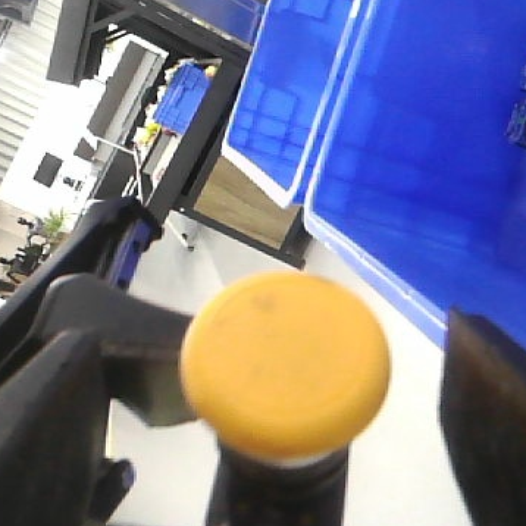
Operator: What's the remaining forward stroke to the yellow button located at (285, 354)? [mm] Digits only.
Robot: 12
